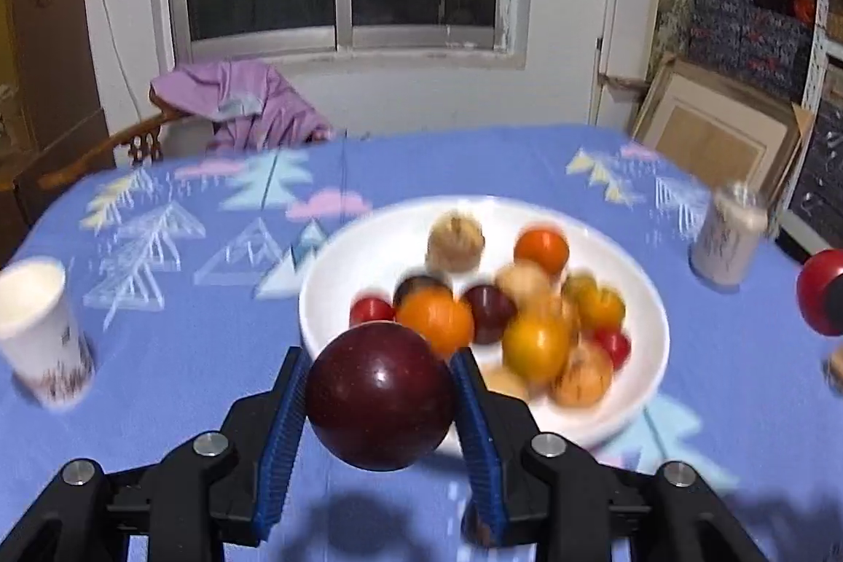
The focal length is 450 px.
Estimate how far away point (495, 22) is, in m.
1.36
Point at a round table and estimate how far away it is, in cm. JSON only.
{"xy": [178, 377], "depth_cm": 27.4}
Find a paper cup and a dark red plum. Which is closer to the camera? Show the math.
Paper cup: pixel (32, 335), depth ~ 20.4 cm
Dark red plum: pixel (379, 395), depth ~ 10.0 cm
Depths: 10.0 < 20.4
Answer: dark red plum
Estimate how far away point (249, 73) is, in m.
1.00
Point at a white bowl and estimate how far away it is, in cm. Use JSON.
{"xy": [648, 310], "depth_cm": 28.0}
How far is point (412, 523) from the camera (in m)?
0.20
